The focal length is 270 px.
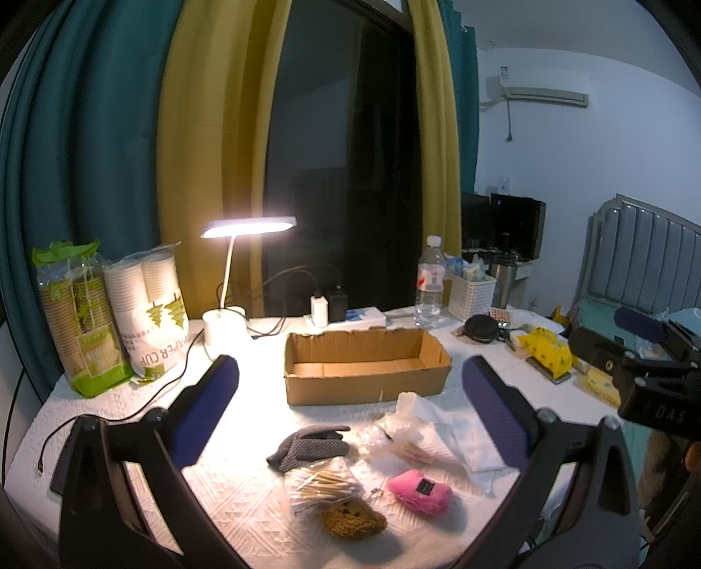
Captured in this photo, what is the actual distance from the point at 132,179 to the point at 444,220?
1.205 m

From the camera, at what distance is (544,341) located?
45.3 centimetres

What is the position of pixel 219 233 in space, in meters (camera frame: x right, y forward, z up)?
(-0.180, 0.342, 0.069)

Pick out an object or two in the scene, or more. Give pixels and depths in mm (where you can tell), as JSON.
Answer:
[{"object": "lit desk lamp", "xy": [228, 307]}, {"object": "white basket", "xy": [471, 296], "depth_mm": 642}, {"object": "crumpled clear bag", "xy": [397, 433]}, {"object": "brown plush", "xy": [353, 519]}, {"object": "pink plush", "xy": [419, 491], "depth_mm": 214}, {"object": "empty cardboard box", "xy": [366, 367]}]

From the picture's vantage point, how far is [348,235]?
3.762ft

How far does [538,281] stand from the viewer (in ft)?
6.106

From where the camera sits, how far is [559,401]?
346 mm

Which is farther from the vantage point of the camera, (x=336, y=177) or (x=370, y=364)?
(x=336, y=177)

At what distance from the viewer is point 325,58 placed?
0.843 metres

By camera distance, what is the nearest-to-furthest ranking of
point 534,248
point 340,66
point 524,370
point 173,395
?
point 173,395 < point 524,370 < point 340,66 < point 534,248

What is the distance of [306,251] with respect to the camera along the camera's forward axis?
1.035 metres

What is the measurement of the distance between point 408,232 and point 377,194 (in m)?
0.245

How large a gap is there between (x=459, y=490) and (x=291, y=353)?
35.4cm

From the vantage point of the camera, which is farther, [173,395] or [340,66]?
[340,66]

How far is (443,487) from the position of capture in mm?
221

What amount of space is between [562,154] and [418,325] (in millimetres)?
2116

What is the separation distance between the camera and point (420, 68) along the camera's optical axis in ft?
3.070

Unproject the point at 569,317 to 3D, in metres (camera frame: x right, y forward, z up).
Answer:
(1.777, 1.605, -0.274)
